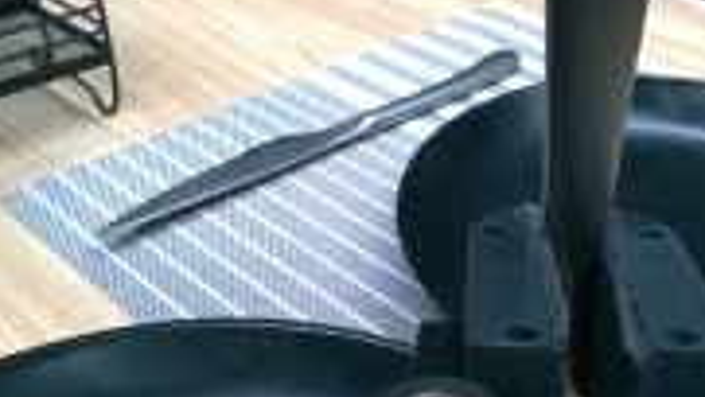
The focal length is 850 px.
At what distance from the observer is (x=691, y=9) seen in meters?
0.505

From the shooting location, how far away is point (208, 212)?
1.102ft

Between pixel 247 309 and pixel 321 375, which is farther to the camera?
pixel 247 309

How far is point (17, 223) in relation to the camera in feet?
1.104

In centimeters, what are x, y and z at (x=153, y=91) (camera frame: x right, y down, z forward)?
(-9.0, -4.9, 42.3)

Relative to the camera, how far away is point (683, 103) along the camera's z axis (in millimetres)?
356

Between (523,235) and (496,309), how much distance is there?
1.7cm

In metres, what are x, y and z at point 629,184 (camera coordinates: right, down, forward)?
(0.110, -0.006, 0.326)

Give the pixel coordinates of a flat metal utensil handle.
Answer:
(601, 1)

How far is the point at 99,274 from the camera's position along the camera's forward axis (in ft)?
1.013

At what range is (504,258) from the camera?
9.1cm

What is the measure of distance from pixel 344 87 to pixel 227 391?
0.736 ft

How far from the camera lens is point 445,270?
0.877 ft

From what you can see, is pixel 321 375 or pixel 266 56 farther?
pixel 266 56

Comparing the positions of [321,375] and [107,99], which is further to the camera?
[107,99]

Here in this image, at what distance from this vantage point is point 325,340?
0.729 ft

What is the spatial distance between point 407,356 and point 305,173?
0.503ft

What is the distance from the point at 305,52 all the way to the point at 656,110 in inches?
7.35
